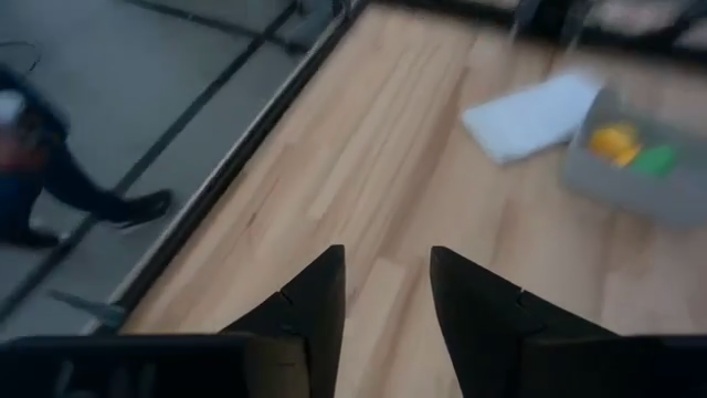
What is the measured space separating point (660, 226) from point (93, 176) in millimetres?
2027

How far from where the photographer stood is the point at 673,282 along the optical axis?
0.439 meters

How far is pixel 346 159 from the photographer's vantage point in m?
0.560

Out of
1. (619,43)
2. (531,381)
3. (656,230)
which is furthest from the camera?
(619,43)

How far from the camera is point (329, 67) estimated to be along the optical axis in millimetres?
674

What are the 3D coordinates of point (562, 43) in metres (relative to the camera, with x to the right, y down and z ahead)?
(0.390, -0.299, 0.667)

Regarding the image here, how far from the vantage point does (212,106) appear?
1861 mm

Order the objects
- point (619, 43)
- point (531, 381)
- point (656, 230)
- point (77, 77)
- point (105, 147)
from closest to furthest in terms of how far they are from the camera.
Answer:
point (531, 381) < point (656, 230) < point (619, 43) < point (105, 147) < point (77, 77)

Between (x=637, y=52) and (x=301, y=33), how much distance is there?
6.073 feet

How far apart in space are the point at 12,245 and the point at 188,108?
3.119 feet

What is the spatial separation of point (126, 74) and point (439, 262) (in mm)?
2471

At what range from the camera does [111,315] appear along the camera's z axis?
1.401 feet

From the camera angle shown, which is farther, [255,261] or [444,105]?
[444,105]

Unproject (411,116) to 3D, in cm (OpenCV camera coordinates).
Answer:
(9.3, -14.3, 60.0)

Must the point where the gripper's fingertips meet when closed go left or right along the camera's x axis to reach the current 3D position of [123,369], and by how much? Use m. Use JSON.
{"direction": "left", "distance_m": 0.033}

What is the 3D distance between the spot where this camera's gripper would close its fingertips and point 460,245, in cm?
39.1

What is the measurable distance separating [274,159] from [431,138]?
25.2 centimetres

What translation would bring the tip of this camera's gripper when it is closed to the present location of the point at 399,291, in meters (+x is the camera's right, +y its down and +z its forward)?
(0.045, 0.093, 0.340)

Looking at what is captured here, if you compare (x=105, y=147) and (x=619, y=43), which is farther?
(x=105, y=147)

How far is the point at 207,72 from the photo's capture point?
2010mm

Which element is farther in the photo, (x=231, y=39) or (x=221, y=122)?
(x=231, y=39)

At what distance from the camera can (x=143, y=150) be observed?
5.663ft

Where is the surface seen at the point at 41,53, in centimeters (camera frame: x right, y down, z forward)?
(-192.1, -90.6, 216.2)

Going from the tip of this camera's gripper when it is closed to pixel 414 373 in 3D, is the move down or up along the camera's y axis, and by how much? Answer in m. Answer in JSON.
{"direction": "down", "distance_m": 0.174}

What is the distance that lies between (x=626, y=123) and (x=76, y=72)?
2.626 meters

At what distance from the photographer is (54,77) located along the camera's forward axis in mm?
2040

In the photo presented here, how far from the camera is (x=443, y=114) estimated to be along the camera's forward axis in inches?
23.61
